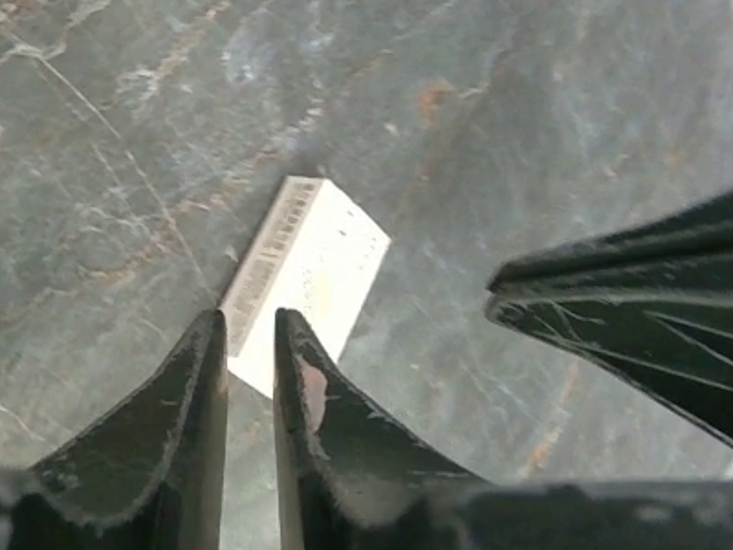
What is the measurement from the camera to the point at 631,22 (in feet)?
1.17

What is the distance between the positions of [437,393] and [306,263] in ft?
0.29

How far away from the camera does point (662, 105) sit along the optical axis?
1.257ft

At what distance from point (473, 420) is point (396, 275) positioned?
0.224 ft

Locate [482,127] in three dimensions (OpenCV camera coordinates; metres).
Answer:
(0.040, -0.052, 0.284)

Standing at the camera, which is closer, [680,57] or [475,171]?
[475,171]

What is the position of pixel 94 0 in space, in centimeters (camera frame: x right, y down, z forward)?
(-6.2, -6.3, 17.2)

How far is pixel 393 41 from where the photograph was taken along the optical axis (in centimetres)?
24.7

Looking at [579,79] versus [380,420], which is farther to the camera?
[579,79]

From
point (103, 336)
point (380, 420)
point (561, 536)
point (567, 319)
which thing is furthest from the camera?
point (567, 319)

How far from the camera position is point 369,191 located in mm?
244

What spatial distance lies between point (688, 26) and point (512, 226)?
17.4 centimetres

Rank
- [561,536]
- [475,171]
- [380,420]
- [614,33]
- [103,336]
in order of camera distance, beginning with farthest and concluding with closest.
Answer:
1. [614,33]
2. [475,171]
3. [103,336]
4. [380,420]
5. [561,536]

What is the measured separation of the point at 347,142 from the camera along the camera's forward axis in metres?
0.24

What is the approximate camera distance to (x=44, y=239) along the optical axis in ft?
0.55

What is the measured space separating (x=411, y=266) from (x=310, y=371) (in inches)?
6.07

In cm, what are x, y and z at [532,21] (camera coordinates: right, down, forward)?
(6.1, -9.5, 30.2)

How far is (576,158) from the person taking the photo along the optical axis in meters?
0.33

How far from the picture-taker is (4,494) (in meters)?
0.03

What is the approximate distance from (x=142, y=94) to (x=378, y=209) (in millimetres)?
89

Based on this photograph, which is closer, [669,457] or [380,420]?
[380,420]

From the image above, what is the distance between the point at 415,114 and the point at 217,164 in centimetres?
8.1

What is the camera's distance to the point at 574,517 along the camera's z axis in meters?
0.04
